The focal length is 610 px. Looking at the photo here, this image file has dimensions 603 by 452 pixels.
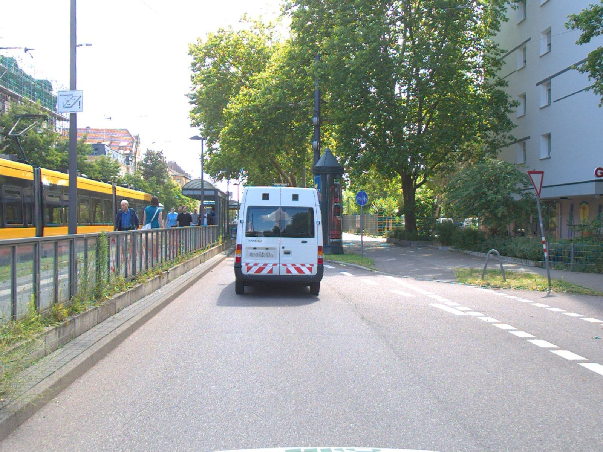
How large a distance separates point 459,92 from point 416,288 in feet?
87.3

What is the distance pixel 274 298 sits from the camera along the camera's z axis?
1314cm

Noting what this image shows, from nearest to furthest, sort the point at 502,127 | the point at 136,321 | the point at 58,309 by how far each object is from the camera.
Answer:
the point at 58,309, the point at 136,321, the point at 502,127

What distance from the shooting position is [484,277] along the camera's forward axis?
1789 centimetres

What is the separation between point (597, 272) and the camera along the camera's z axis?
19548mm

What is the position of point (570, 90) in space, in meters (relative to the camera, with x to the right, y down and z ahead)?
(13.77, -6.59, 31.16)

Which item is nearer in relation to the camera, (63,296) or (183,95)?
(63,296)

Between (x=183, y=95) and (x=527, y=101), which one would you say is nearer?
(x=527, y=101)

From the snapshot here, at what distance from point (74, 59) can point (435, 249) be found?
90.2 ft

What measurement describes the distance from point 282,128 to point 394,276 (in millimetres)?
20887

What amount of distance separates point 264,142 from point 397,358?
1324 inches

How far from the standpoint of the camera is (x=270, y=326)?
942 centimetres

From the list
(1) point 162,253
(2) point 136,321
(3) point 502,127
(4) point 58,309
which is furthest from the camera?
(3) point 502,127

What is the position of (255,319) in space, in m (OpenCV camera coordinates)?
(-0.76, 1.48, 10.08)

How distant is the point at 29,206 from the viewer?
21.3 m

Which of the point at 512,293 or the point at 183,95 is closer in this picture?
the point at 512,293

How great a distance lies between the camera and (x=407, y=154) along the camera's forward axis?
3423 centimetres

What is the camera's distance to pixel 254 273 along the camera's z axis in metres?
12.5

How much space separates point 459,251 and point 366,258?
502 cm

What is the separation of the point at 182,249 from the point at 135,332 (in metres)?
8.94

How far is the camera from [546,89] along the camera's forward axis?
3443 cm

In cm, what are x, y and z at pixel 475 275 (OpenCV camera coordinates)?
(536, 146, 1878)

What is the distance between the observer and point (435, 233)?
37.4 metres
